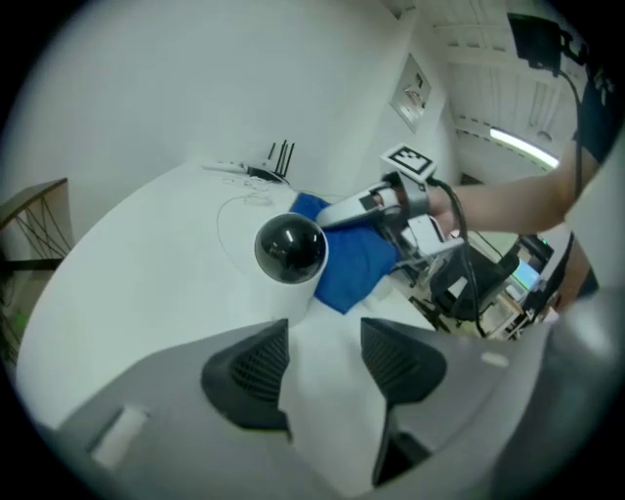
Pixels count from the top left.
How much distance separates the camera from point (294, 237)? Approximately 11 cm
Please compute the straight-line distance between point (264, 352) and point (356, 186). Approximately 118 cm
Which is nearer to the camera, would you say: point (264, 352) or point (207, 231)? Point (264, 352)
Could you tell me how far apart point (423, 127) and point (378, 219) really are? Approximately 165 cm
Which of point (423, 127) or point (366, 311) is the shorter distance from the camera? Point (366, 311)
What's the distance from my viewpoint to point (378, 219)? Approximately 19 cm
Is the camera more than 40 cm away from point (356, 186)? Yes
